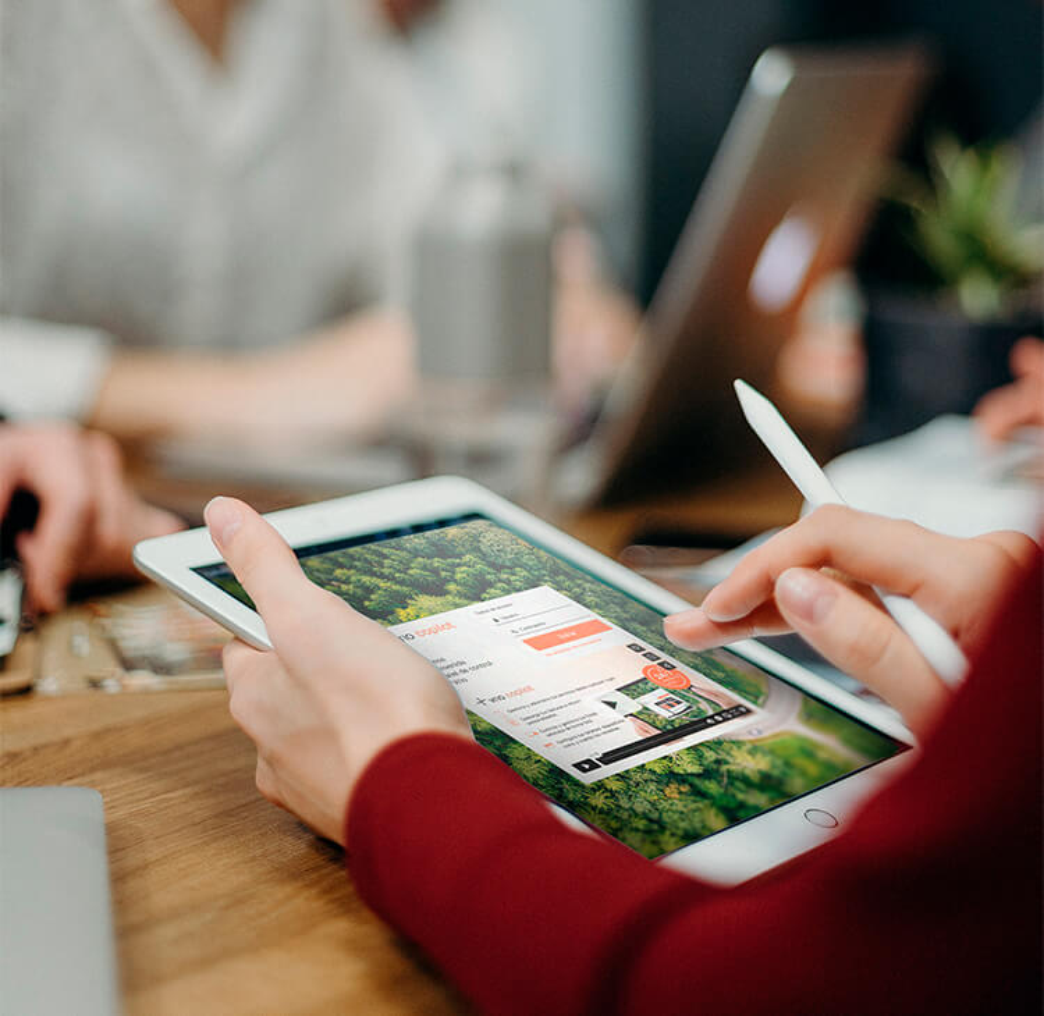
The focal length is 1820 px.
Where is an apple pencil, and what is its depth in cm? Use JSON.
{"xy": [827, 493], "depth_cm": 62.5}
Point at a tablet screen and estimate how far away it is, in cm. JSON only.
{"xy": [590, 682], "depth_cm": 60.3}
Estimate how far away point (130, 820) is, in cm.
61.9
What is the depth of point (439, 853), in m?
0.517
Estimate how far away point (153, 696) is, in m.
0.716
